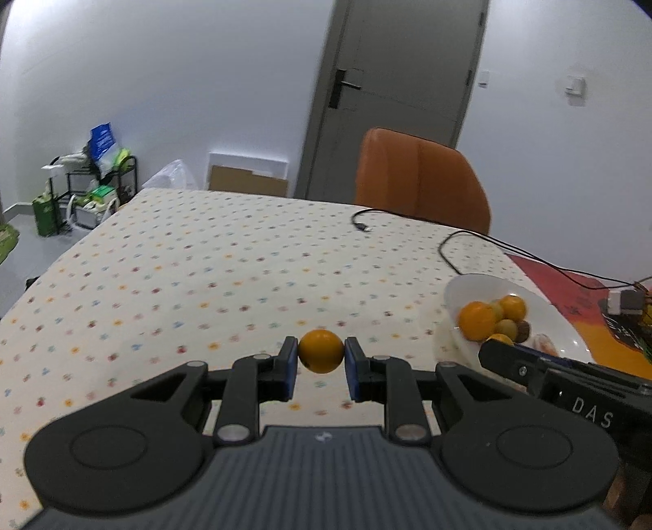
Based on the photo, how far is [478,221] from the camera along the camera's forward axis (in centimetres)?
75.6

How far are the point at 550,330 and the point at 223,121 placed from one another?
1667 mm

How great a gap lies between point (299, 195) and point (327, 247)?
1.367 m

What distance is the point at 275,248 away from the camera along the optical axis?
14.23 inches

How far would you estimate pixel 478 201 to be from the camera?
745 millimetres

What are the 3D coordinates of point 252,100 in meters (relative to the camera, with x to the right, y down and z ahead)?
(-0.379, -0.910, 1.395)

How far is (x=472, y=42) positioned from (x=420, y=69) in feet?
1.378

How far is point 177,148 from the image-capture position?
147.6cm

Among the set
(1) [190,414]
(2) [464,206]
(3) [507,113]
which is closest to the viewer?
(1) [190,414]

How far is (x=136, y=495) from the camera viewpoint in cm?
3.5

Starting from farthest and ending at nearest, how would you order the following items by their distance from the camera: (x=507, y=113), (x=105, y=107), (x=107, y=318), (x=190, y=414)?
(x=105, y=107)
(x=507, y=113)
(x=107, y=318)
(x=190, y=414)

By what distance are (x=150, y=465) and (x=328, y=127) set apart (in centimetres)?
168.1

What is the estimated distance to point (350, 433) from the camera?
0.196 ft

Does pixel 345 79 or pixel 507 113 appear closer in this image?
pixel 507 113

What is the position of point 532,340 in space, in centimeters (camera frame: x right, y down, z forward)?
(25.1, 8.1, 29.5)

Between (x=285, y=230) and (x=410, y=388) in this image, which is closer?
(x=410, y=388)

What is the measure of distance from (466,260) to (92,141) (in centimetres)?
177.4

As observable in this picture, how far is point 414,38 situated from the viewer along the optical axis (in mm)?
1245

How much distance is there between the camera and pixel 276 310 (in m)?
0.270

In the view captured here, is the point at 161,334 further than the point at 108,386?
Yes

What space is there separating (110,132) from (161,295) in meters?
1.712

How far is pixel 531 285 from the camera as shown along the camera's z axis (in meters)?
0.431

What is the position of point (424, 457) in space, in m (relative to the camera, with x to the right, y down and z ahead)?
(0.020, 0.037, 0.051)
